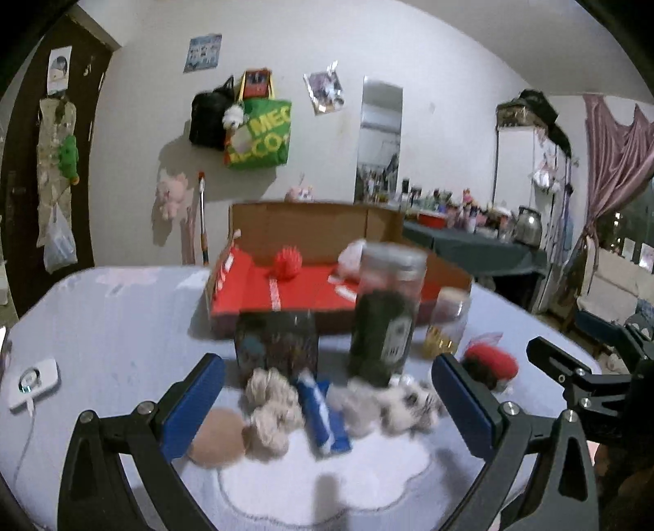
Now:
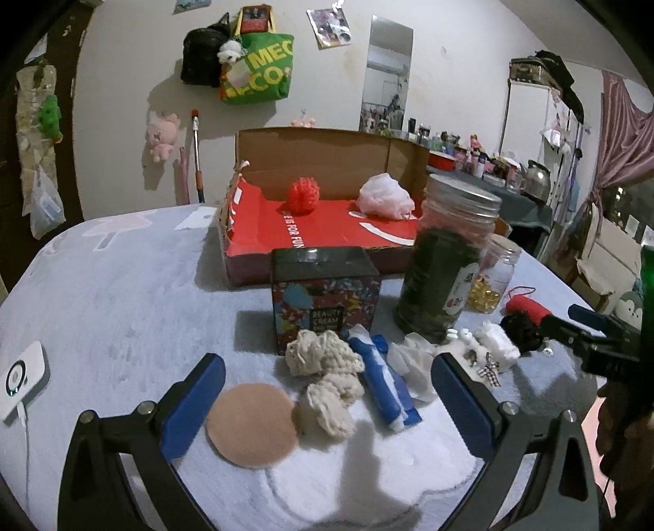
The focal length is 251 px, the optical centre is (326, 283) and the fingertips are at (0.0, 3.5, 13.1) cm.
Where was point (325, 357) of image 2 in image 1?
[268, 388]
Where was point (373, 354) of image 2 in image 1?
[314, 392]
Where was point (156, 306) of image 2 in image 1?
[155, 348]
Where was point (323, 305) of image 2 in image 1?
[273, 352]
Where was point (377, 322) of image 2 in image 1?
[331, 370]
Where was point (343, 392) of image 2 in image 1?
[279, 416]
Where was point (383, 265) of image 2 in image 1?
[337, 323]
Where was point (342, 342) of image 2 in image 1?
[281, 379]
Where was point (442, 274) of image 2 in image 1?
[381, 328]
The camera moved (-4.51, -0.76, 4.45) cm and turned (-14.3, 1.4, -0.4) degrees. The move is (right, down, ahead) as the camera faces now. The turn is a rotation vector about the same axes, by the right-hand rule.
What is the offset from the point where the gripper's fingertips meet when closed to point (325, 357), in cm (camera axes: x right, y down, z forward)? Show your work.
Match in image 1: (268, 388)
Lens distortion: small
With the camera's turn undone = (268, 388) rotated by (14.3, -1.4, 0.4) degrees = (265, 320)
Disparity in x = 265 - 325 = -60 px
Pixels from centre = 265 - 326 = -61 px
Depth = (focal length × move right - pixels from centre × move ahead) / disparity = (251 × (-4.51) - (-61) × 4.45) / (-60) = (-1132.01 - (-271.45)) / (-60) = -860.56 / (-60) = 14.3 cm
Right of the camera ≈ -0.1 cm
Down from the camera ≈ 4.4 cm
Offset = (right, down, depth) - fingertips = (-0.1, 4.4, 14.3) - (0.0, 3.5, 13.1) = (-0.1, 0.9, 1.2) cm
Would the fingertips close on that exact spot? maybe
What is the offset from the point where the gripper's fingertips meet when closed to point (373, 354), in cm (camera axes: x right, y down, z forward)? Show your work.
Match in image 1: (314, 392)
Lens distortion: small
With the camera's turn undone = (314, 392) rotated by (14.3, -1.4, 0.4) degrees = (308, 324)
Disparity in x = 308 - 373 = -65 px
Pixels from centre = 308 - 326 = -18 px
Depth = (focal length × move right - pixels from centre × move ahead) / disparity = (251 × (-4.51) - (-18) × 4.45) / (-65) = (-1132.01 - (-80.1)) / (-65) = -1051.91 / (-65) = 16.2 cm
Right of the camera ≈ 3.2 cm
Down from the camera ≈ 4.8 cm
Offset = (right, down, depth) - fingertips = (3.2, 4.8, 16.2) - (0.0, 3.5, 13.1) = (3.2, 1.3, 3.1) cm
Would the fingertips close on that exact spot? no
